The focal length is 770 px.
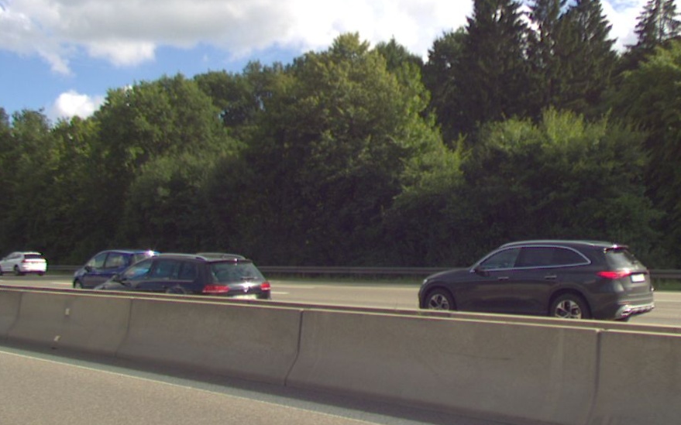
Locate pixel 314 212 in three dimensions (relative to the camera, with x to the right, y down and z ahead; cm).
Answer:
(-165, 3, 4988)

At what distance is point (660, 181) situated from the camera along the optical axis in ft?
148

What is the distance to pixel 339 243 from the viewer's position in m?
53.1

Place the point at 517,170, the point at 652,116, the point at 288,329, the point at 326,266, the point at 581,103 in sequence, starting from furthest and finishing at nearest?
1. the point at 581,103
2. the point at 326,266
3. the point at 652,116
4. the point at 517,170
5. the point at 288,329

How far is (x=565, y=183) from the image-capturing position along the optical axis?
1589 inches

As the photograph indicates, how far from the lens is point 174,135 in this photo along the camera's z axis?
6330 centimetres

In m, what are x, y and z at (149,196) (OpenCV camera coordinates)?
(-14.49, -1.20, 59.78)

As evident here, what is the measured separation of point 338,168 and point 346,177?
4.94 feet

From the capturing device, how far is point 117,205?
222 feet

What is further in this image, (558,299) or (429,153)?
(429,153)

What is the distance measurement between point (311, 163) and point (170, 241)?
18.4 meters

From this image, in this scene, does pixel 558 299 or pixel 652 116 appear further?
pixel 652 116

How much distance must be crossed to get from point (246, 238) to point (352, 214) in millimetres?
11250

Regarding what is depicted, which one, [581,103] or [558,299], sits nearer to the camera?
[558,299]

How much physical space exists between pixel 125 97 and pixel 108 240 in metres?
13.7

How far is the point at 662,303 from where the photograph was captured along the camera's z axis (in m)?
12.6

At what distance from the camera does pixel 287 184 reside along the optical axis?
172 ft

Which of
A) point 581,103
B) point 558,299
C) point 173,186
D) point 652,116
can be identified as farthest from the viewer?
point 581,103

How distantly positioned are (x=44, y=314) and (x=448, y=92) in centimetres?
6836

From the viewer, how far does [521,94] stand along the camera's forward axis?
69.3 m

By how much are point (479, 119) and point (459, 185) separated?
31.8m

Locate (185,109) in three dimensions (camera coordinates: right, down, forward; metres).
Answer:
(-12.72, -8.21, 64.76)

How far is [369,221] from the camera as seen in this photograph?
45.1m
